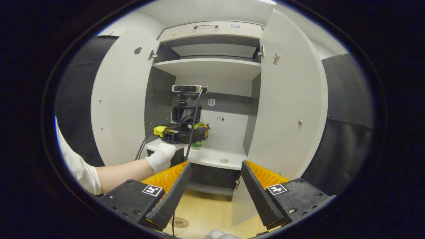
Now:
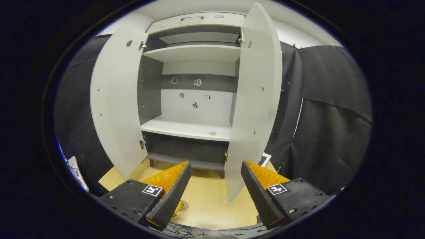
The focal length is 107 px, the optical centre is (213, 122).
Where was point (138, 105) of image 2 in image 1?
[144, 122]
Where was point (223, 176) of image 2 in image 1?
[230, 200]
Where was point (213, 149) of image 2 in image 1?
[223, 176]
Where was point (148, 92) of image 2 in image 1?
[157, 108]
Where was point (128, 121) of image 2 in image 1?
[133, 139]
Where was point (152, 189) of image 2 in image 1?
on the gripper
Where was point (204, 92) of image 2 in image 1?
[218, 113]
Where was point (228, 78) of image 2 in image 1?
[244, 98]
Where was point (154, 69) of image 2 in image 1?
[165, 84]
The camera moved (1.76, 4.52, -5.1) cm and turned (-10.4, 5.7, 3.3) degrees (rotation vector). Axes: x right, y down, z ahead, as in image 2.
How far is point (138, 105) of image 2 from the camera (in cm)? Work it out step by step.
Match in image 1: (144, 122)
Lens distortion: too large to triangulate
Estimated depth ~ 45.1 cm
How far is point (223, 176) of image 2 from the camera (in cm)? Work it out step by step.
Match in image 1: (230, 200)
Lens distortion: too large to triangulate
Estimated depth ~ 55.8 cm
